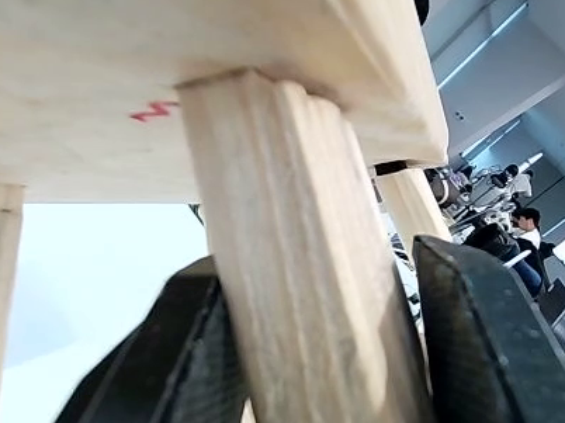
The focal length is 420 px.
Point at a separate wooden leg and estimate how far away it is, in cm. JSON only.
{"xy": [326, 337], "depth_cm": 6.3}
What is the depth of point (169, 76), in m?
0.07
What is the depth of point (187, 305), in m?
0.07
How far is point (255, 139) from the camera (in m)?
0.07
